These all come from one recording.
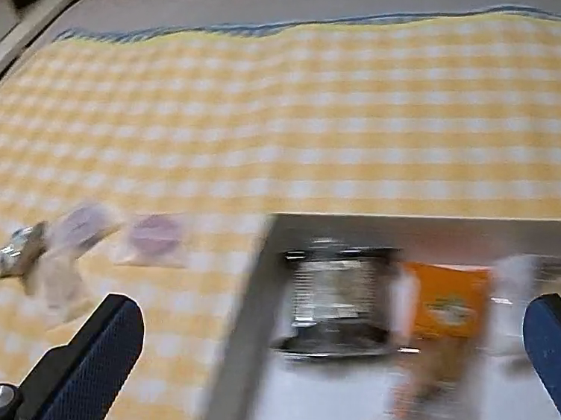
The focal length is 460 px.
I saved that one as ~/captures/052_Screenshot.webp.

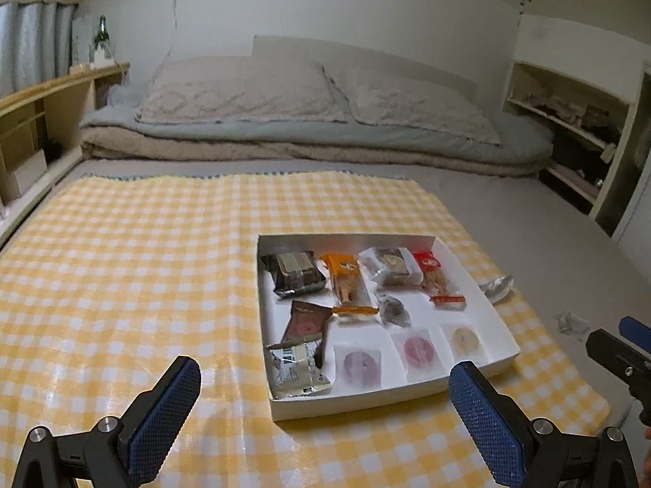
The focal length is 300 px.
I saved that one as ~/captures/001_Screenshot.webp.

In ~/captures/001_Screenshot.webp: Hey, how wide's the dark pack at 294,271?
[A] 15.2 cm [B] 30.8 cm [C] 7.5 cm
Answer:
[C]
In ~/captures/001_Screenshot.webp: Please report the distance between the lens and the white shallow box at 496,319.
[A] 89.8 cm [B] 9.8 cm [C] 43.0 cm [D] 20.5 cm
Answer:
[C]
